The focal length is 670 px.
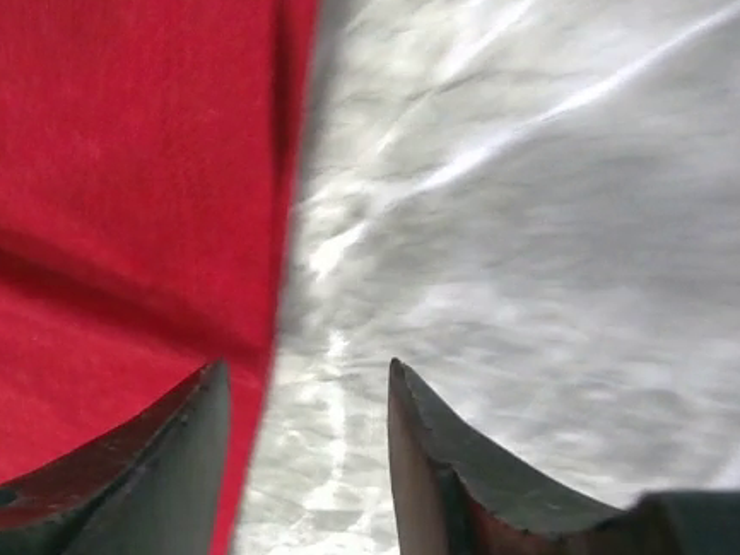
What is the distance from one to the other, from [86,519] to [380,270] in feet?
0.41

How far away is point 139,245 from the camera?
17.6cm

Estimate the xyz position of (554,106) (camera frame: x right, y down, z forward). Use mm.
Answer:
(42, -39, 155)

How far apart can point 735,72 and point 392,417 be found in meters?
0.10

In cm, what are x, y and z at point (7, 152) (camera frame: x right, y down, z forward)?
(-9.1, -3.2, 16.4)

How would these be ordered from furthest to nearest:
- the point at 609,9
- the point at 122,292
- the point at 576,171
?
the point at 122,292 → the point at 576,171 → the point at 609,9

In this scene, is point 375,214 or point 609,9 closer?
point 609,9

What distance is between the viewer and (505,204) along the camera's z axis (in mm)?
170

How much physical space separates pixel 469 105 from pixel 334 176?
0.04 metres

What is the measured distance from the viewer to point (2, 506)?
6.9 centimetres

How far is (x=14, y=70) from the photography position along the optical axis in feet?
0.50

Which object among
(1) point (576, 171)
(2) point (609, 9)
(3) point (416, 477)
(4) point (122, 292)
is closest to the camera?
(3) point (416, 477)

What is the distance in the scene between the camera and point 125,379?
207 millimetres

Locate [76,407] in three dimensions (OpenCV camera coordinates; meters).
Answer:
(-0.098, 0.043, 0.218)

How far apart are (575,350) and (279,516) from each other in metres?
0.13

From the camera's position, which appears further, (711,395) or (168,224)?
(711,395)

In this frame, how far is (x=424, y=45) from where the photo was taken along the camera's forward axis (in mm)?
150

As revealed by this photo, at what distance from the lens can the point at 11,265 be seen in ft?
0.61

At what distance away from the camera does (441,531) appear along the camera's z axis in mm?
76

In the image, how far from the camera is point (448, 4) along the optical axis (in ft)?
0.47

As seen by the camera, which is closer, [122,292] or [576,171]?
[576,171]

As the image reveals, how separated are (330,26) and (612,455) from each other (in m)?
0.15

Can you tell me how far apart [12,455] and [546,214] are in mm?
203
